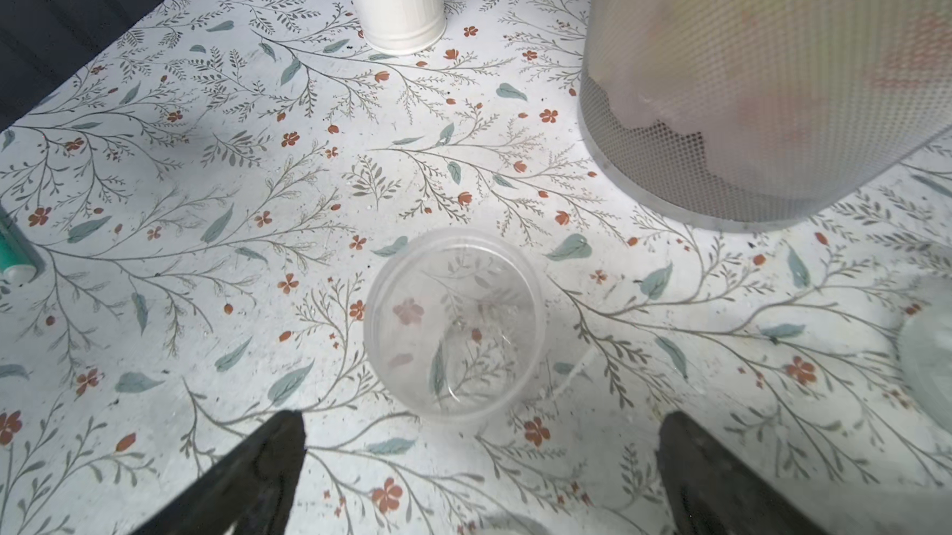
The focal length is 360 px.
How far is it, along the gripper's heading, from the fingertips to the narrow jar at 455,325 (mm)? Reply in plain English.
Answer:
In the gripper's forward direction, the gap from the tips to the narrow jar at 455,325 measures 127mm.
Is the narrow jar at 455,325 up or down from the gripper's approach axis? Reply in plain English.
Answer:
For pointing at the narrow jar at 455,325, the required vertical shift in gripper coordinates is down.
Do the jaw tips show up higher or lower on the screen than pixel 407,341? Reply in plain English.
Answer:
In the 2D image, the jaw tips appear lower than pixel 407,341.
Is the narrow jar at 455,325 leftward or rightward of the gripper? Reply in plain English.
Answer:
To grasp the narrow jar at 455,325, the jaws have to slide left.
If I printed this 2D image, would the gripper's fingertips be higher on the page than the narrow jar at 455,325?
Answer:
No.
